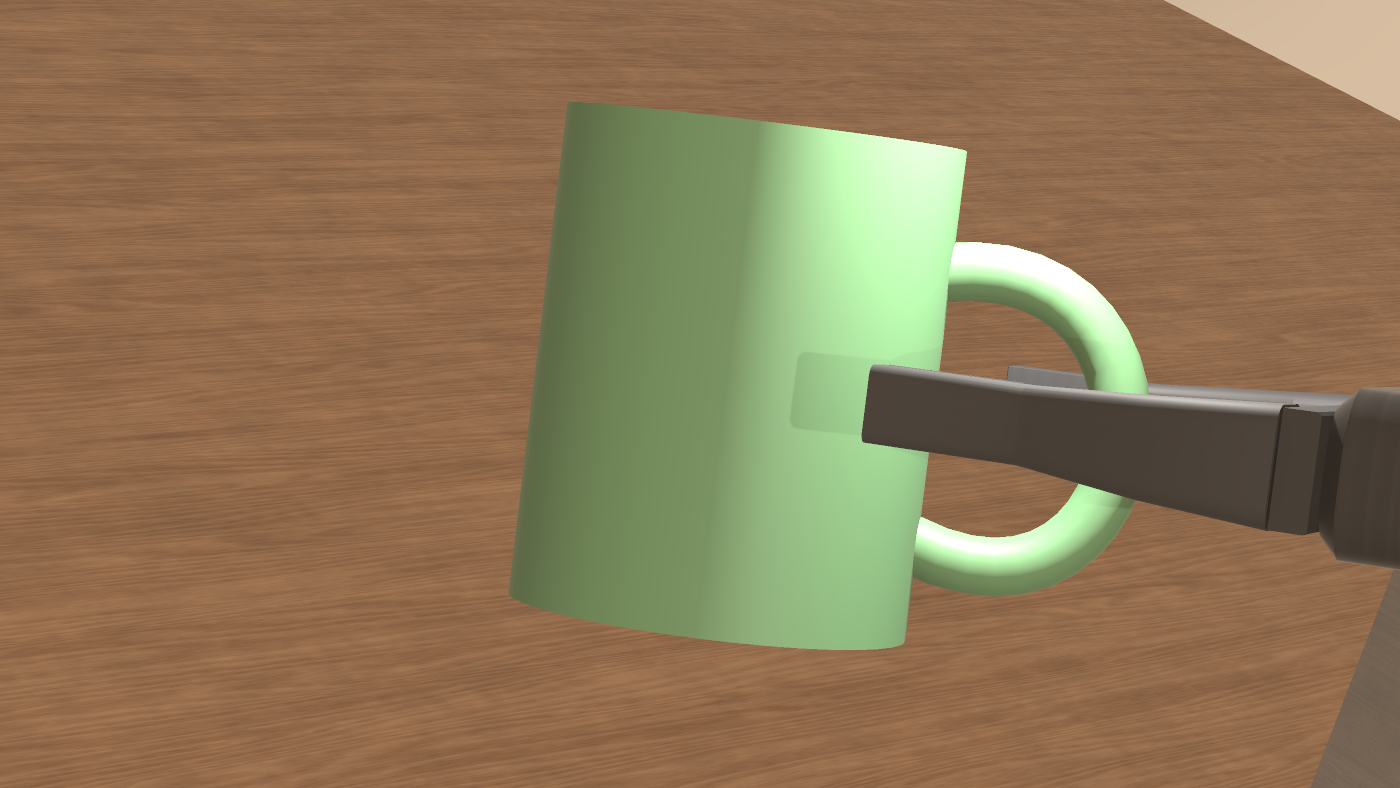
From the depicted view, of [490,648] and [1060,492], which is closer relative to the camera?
[490,648]

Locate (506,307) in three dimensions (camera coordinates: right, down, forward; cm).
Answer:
(-19.5, -8.7, 355.5)

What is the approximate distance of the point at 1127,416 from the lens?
0.511 m

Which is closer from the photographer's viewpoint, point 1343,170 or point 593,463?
point 593,463

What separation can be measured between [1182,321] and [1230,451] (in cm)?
364.7

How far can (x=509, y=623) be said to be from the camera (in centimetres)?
288.9

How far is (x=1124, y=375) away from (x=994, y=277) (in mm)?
27

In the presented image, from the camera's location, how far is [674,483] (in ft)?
1.854

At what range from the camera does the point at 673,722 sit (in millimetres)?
2805

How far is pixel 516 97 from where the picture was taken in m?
4.210

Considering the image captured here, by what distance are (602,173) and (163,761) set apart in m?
2.011

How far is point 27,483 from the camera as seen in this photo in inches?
113.56

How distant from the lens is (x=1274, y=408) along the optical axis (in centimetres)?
50.1

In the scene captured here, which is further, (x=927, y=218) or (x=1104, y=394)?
(x=927, y=218)

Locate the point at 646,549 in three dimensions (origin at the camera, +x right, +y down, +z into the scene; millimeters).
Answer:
(-9, 25, 567)

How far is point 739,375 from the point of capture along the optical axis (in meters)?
0.563
